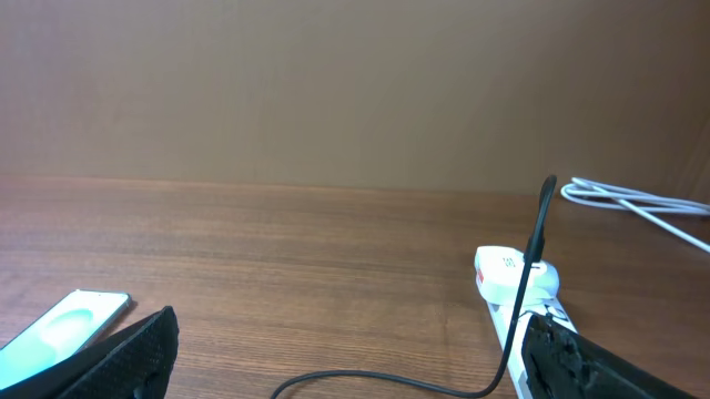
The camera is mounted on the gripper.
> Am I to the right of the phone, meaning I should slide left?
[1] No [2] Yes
2
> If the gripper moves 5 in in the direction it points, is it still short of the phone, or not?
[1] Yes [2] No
1
